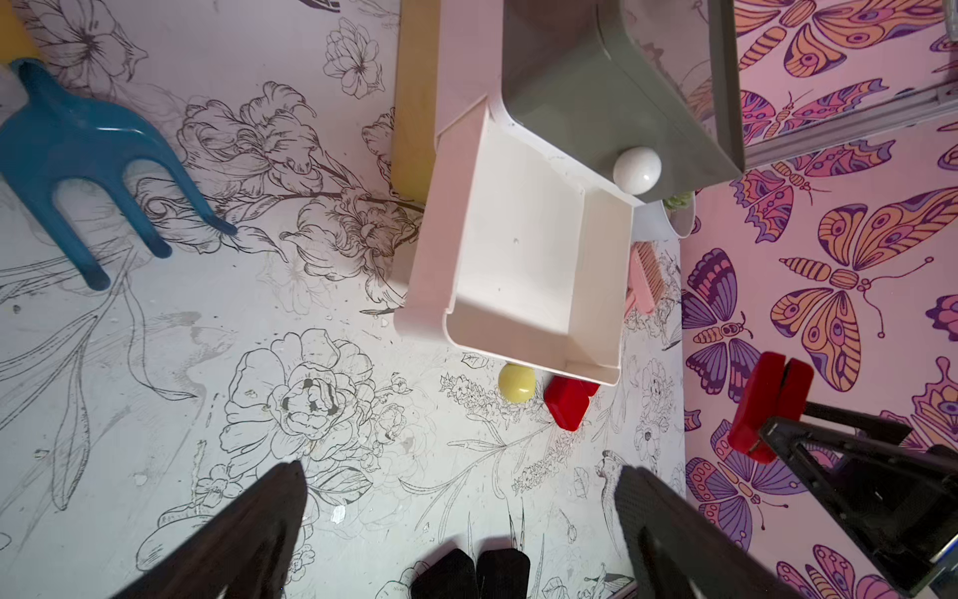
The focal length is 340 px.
In the approach direction, what's the distance between the fingertips and the blue garden fork at column 88, row 156? (Unit: cm) Tell me briefly.
13.9 centimeters along the approach axis.

Checking alignment with the blue garden fork at column 88, row 156: does the arm go left or right? Answer in a sentence.
That's left.

